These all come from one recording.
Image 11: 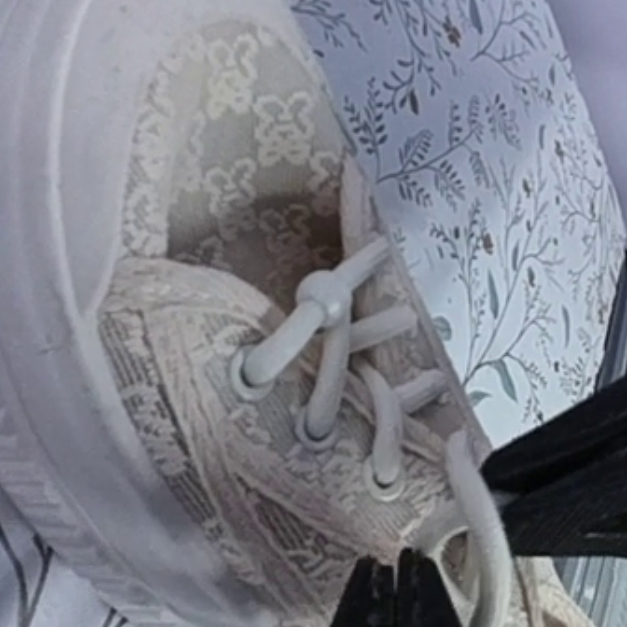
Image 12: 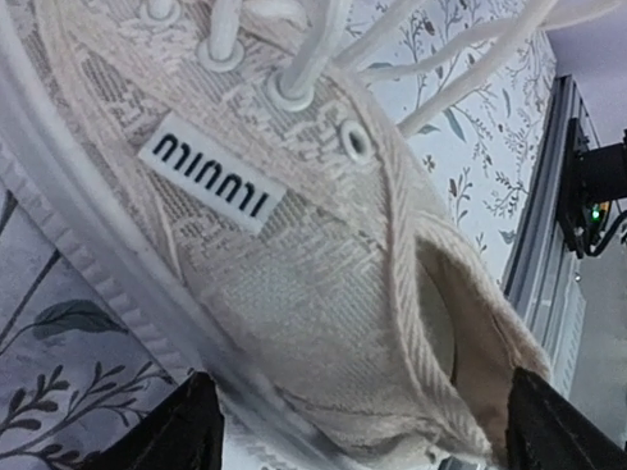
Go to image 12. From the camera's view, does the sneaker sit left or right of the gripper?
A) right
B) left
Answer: B
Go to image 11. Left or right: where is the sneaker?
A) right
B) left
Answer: B
